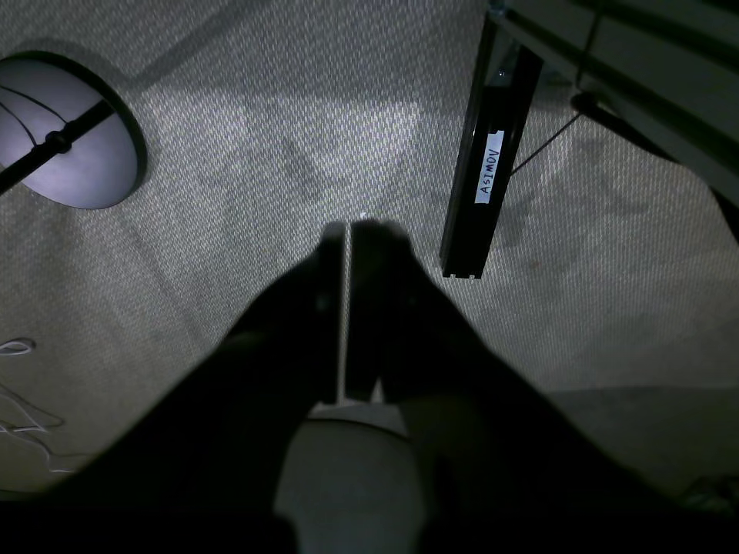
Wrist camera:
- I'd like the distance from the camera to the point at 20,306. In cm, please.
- About 76.5cm.
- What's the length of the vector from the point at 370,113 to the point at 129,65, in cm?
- About 31.0cm.
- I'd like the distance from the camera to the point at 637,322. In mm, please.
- About 722mm.
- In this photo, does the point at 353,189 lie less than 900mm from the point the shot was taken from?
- Yes.
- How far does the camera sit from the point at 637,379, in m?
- About 0.803m.
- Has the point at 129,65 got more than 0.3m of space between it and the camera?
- Yes.
